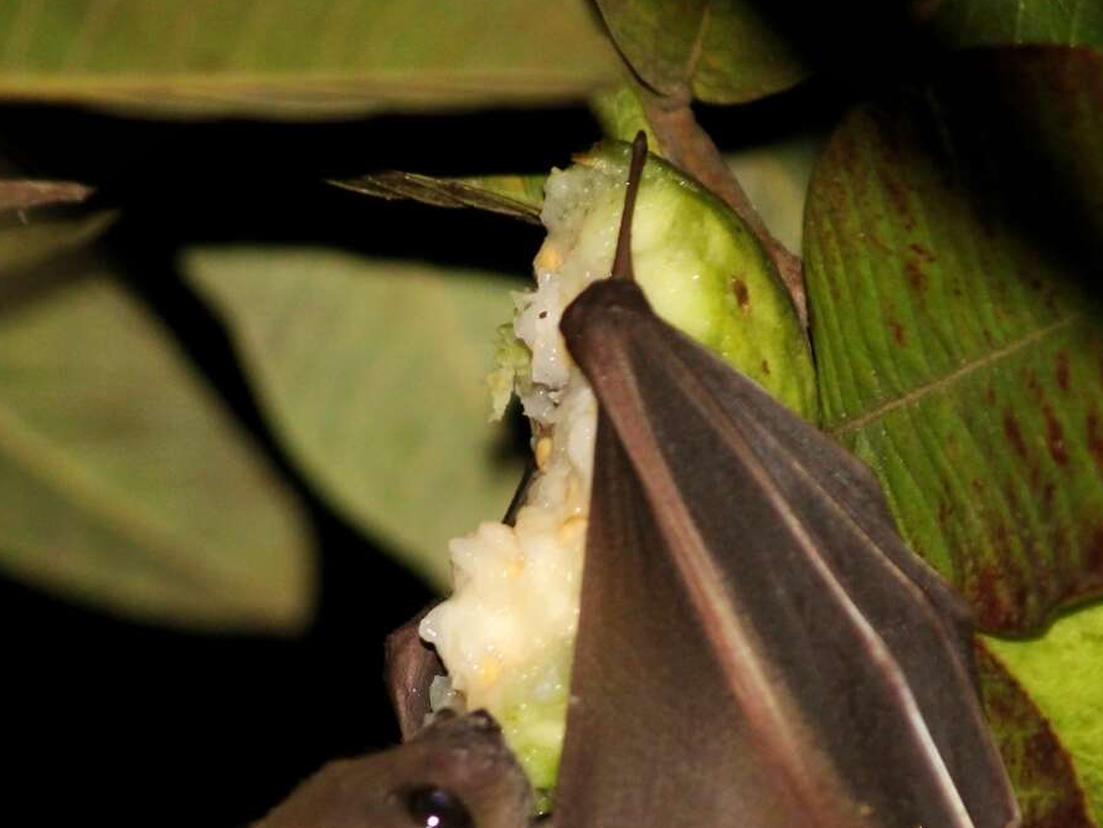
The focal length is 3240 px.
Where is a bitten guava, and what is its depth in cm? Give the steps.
Location: (562, 410)
Edges: (480, 704), (689, 180)
Apparent size = √((689 − 480)² + (704 − 180)²) = 564 px
Actual size ≈ 6.1 cm
Distance from the camera = focal length × actual size ÷ apparent size = 3240 × 6.1 ÷ 564 = 35.0 cm
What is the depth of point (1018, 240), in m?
0.30
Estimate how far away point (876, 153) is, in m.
0.30
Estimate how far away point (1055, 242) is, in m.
0.29
